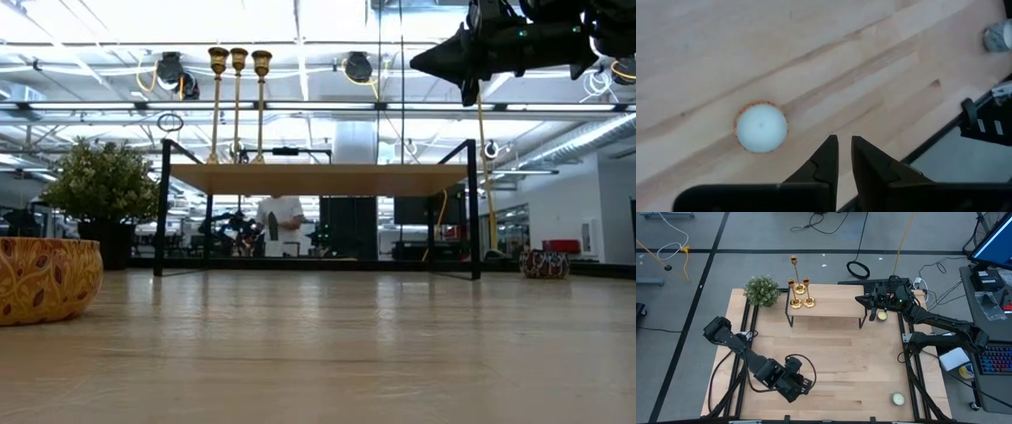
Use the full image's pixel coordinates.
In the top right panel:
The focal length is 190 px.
Input: How far is the white candle at pixel [761, 127] from the end effector fingertips in mm? Reply in plain English.
Output: The distance from the fingertips to the white candle at pixel [761, 127] is 133 millimeters.
